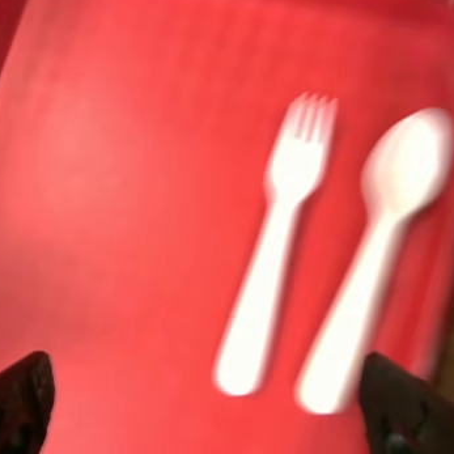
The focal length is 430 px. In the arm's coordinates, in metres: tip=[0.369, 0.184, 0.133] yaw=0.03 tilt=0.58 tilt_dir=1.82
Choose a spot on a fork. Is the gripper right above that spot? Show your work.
Fork: at (275, 250)
Spot straight below the gripper: (243, 317)
Gap right in the image ≈ 0.017 m
Gap up in the image ≈ 0.036 m
Image right, in the arm's axes = (cos(yaw), sin(yaw)) = (cos(0.03), sin(0.03)) = (1.000, 0.030)
Image up, in the arm's axes = (-sin(yaw), cos(yaw)) = (-0.030, 1.000)
Move = gap right × image right + gap up × image up = 0.017 × (1.000, 0.030) + 0.036 × (-0.030, 1.000) = (0.016, 0.037) m
Target = tip + move = (0.369, 0.184) + (0.016, 0.037) = (0.385, 0.221) m
Length of the move = √(0.016² + 0.037²) = 0.040 m
Lined up (within 0.02 m)? 0.040 ≥ 0.02, so no
